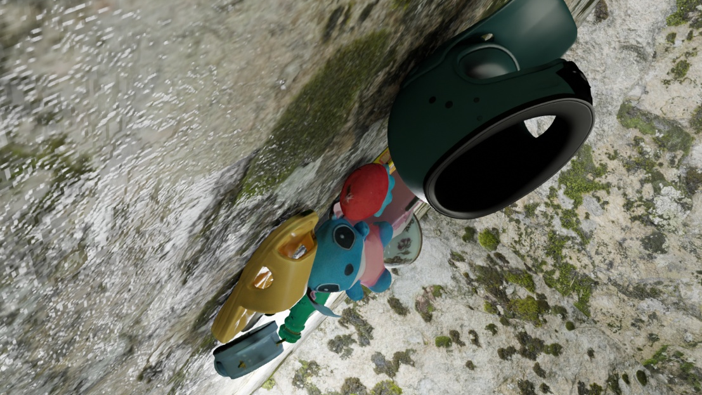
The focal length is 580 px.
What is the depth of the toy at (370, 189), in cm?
89.4
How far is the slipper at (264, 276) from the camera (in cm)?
79.6
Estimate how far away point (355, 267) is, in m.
0.94
